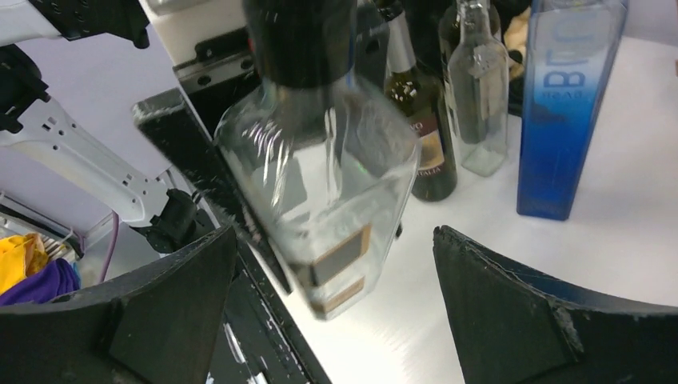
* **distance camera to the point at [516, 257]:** 42.7 cm
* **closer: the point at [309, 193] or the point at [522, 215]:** the point at [309, 193]
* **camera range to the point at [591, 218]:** 42.0 cm
